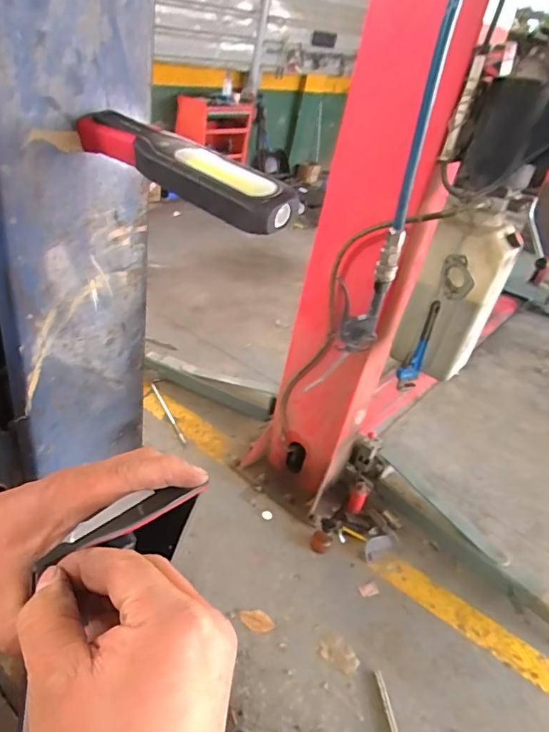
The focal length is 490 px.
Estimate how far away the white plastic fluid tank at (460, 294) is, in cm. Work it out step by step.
Edge pixels: (497, 215), (432, 378)
Real size ≈ 46.8 cm
Apparent size = √((497 − 432)² + (378 − 215)²) = 175 px
Distance = focal length × real size ÷ apparent size = 490 × 46.8 ÷ 175 = 131.0 cm
